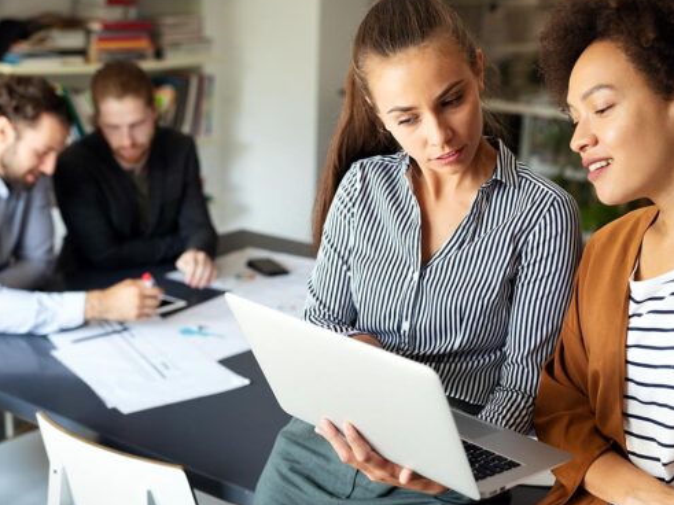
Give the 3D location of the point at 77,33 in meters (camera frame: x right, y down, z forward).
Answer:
(-1.06, -0.89, 4.16)

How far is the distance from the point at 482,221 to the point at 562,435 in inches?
14.1

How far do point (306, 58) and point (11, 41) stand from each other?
52.4 inches

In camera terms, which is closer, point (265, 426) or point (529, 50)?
point (265, 426)

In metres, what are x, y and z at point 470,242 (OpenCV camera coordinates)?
(0.21, -0.02, 1.55)

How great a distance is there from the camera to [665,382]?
49.4 inches

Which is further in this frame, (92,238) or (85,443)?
(92,238)

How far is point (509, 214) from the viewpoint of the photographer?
1538mm

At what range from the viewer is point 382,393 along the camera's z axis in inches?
48.3

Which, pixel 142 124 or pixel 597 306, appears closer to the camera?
pixel 597 306

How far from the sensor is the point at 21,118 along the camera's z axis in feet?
8.32

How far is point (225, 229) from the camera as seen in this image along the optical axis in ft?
16.7

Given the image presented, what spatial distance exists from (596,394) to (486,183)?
39 centimetres

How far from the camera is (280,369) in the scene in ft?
4.68

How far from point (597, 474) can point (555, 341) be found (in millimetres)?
267

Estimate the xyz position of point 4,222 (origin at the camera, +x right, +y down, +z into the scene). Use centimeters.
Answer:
(-89, -8, 271)

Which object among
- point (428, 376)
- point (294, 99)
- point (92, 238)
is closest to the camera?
point (428, 376)

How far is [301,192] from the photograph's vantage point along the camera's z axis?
4.86 metres

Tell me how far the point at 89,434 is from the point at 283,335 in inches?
25.6

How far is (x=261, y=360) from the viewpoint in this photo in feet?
4.85

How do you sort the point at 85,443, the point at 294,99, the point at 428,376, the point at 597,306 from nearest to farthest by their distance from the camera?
1. the point at 428,376
2. the point at 597,306
3. the point at 85,443
4. the point at 294,99

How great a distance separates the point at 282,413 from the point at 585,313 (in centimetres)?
70

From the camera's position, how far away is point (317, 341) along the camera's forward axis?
127 centimetres
